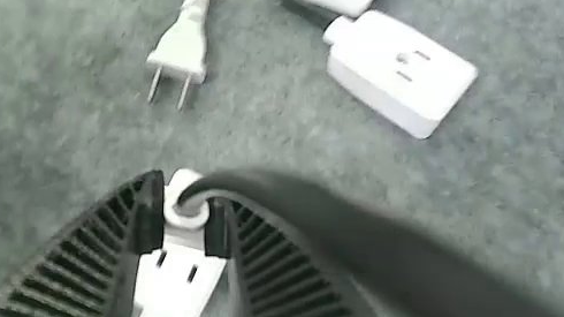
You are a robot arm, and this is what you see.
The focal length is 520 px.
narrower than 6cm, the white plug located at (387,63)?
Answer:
Yep.
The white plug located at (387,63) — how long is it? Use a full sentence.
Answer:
In real life, the white plug located at (387,63) is about 5.7cm long.
